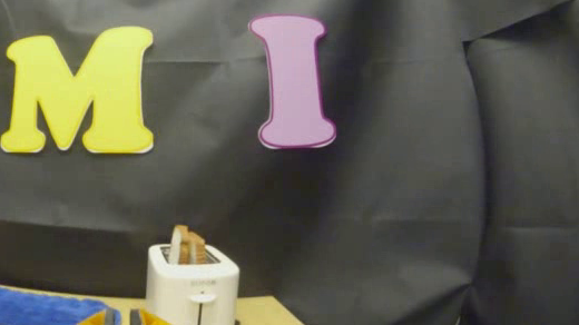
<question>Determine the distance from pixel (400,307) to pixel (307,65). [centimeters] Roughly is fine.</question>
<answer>55cm</answer>
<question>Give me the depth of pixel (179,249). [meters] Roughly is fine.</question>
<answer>0.51m</answer>
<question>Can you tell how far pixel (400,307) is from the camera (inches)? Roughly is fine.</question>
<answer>25in</answer>
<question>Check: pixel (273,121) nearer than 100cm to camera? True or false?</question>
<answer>true</answer>
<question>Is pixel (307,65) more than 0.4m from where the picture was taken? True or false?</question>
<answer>true</answer>
